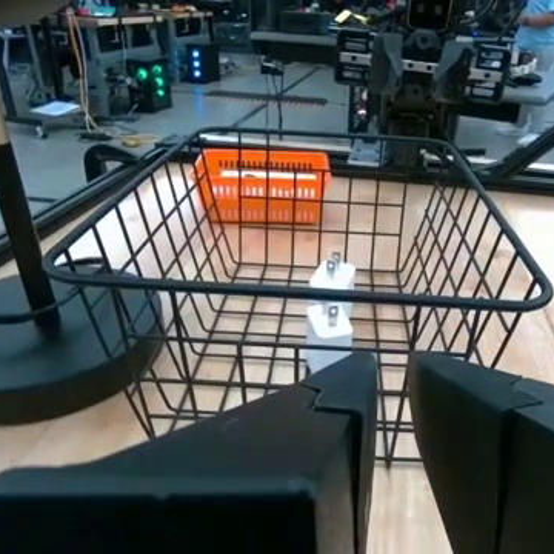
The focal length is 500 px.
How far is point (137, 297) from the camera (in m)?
0.369
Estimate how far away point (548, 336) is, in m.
0.404
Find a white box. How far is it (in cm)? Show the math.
Position in the image: (328, 323)
Edges: (307, 338), (351, 338)
Span in pixels = 351 − 307 = 44 px
Real span ≈ 3.0 cm
Depth = focal length × real span / span in pixels = 500 × 3.0 / 44 = 34.1 cm
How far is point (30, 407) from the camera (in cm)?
28.7
